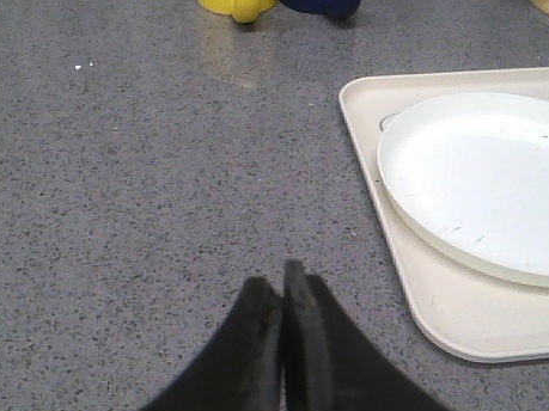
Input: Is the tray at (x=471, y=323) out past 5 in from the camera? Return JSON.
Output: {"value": true}
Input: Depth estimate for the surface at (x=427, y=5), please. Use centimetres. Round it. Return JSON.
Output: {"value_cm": 62}
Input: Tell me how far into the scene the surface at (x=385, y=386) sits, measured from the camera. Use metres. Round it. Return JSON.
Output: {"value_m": 0.08}
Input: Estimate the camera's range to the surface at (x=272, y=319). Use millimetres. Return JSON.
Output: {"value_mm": 102}
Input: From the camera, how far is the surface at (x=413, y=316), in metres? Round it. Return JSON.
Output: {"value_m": 0.31}
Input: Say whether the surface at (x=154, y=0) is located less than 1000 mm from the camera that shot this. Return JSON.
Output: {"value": true}
